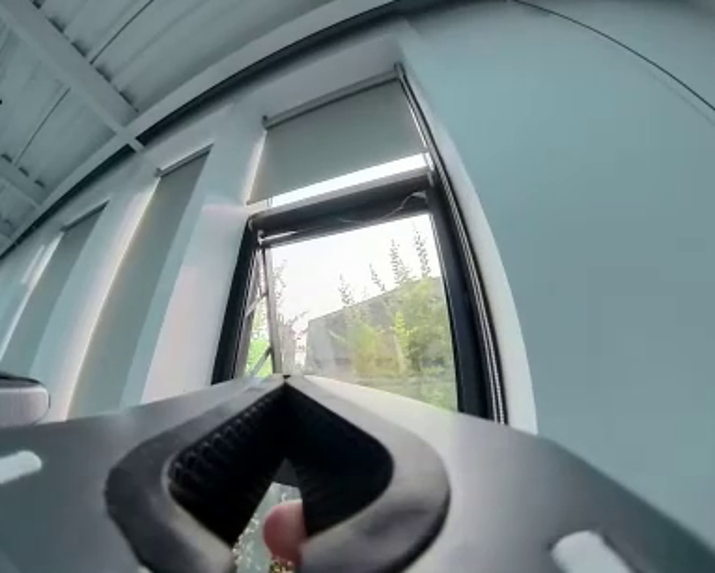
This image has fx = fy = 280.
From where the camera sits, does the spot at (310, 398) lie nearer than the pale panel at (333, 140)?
Yes

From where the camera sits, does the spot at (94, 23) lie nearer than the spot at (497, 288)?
No

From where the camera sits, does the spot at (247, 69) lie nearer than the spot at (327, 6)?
No

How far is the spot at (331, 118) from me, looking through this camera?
1.131 metres.

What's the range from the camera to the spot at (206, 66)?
Somewhere near 1.202 metres.

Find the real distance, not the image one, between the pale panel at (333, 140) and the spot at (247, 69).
About 0.753 metres, straight-line.

